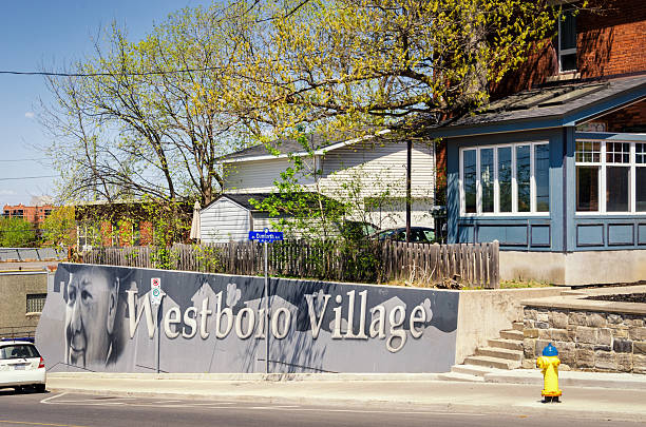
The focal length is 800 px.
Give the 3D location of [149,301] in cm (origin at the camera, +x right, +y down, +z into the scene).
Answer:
(-564, 285, 2608)

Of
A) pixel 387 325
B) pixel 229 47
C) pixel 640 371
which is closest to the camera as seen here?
pixel 640 371

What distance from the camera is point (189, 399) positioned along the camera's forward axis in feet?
57.5

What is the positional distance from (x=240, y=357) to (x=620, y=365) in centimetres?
1081

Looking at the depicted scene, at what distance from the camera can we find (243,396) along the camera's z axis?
16625mm

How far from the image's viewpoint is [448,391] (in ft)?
46.8

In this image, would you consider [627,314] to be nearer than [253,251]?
Yes

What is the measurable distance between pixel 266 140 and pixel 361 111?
2.79m

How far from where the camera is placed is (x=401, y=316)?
17531mm

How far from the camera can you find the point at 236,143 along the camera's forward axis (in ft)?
110

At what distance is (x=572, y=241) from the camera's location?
18.3 meters

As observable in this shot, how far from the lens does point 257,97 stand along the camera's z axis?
22.7 metres

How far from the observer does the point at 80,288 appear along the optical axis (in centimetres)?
2992

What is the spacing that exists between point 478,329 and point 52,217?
3605 centimetres

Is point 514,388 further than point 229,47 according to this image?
No

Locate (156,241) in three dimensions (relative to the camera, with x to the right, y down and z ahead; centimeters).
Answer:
(-626, 107, 3025)

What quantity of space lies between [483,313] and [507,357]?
1.14 m

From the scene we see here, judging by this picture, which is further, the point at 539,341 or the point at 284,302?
the point at 284,302

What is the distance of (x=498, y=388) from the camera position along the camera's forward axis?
46.4ft

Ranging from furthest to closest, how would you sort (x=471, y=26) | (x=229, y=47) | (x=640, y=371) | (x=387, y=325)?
1. (x=229, y=47)
2. (x=471, y=26)
3. (x=387, y=325)
4. (x=640, y=371)

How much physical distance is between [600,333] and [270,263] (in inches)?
431

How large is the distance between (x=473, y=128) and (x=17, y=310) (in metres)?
34.4

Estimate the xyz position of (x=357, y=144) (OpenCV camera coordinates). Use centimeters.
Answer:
(139, -279, 3259)
